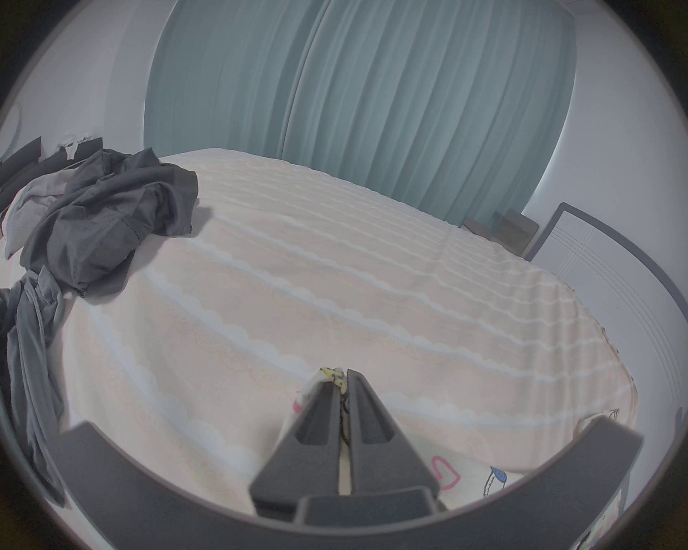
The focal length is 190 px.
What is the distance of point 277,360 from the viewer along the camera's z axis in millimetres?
135

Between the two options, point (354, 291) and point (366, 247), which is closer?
point (354, 291)

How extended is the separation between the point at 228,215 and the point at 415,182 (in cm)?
112.0

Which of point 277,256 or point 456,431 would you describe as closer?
point 456,431

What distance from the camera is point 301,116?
89.8cm

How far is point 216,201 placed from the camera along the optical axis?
312 mm

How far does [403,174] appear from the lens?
1.035m

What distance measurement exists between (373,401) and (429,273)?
1.008 ft

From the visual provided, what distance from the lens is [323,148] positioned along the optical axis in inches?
39.66

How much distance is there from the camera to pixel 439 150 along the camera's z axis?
0.907 m

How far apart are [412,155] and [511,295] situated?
98.3 cm

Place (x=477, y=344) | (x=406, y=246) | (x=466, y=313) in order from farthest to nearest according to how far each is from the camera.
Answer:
(x=406, y=246)
(x=466, y=313)
(x=477, y=344)

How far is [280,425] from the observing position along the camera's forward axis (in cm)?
9.8

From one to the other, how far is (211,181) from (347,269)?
1.480 feet

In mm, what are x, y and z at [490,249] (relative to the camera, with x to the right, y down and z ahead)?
(626, -109, 657)

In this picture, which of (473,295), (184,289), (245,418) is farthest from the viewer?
(473,295)

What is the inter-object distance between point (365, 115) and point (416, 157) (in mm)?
395

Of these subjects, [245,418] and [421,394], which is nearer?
[245,418]

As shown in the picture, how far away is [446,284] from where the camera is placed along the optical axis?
0.317 metres

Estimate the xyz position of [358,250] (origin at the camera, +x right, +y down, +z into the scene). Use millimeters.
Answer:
(27, -42, 314)

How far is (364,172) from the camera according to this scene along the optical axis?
1.064 metres

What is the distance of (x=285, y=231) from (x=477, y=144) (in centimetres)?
129.2

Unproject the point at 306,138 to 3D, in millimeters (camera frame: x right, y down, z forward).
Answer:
(-228, -848, 975)
